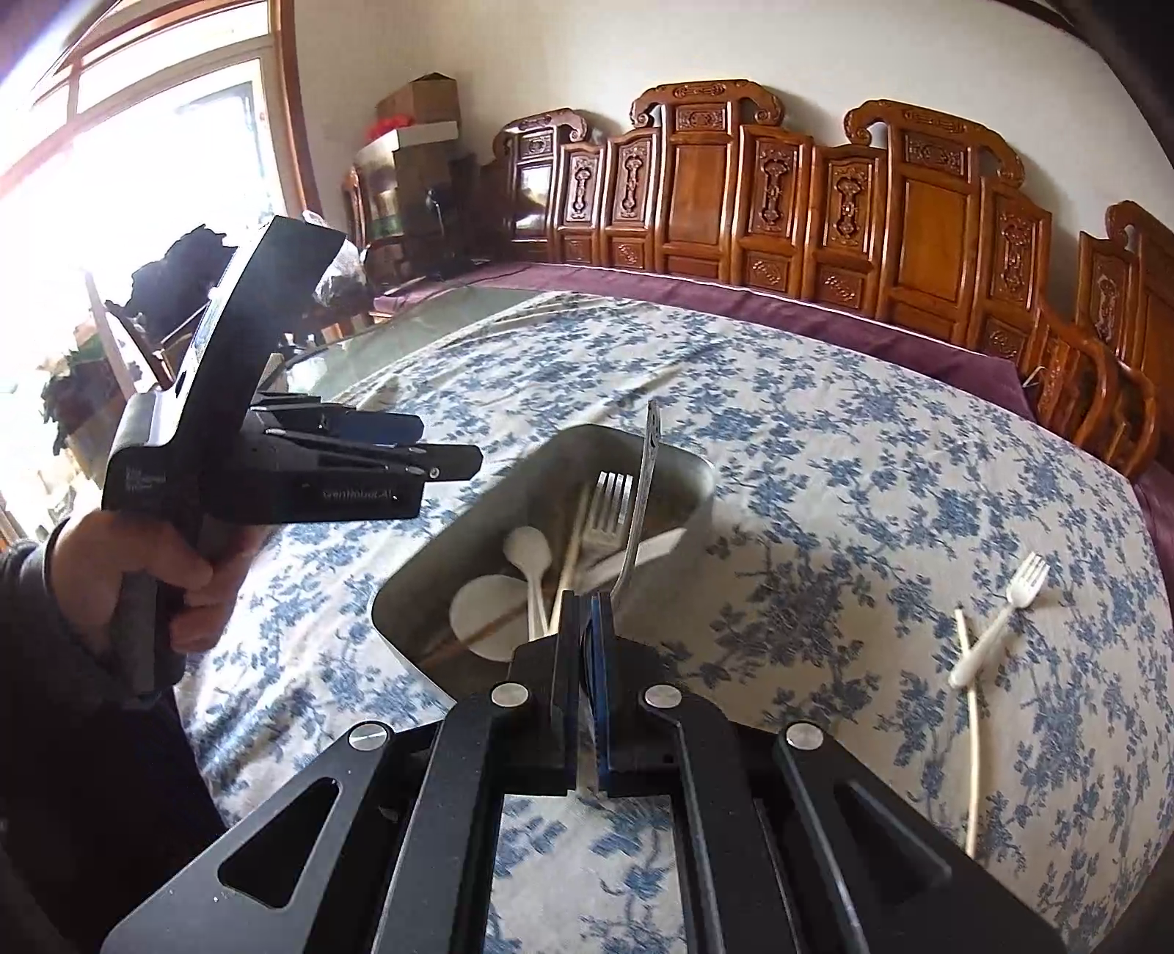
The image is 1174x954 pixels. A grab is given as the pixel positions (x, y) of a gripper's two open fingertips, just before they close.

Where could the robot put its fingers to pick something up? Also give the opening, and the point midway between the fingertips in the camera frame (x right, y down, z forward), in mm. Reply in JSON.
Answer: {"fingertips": [[417, 709], [449, 674]], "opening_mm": 26, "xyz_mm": [-79, 103, 212]}

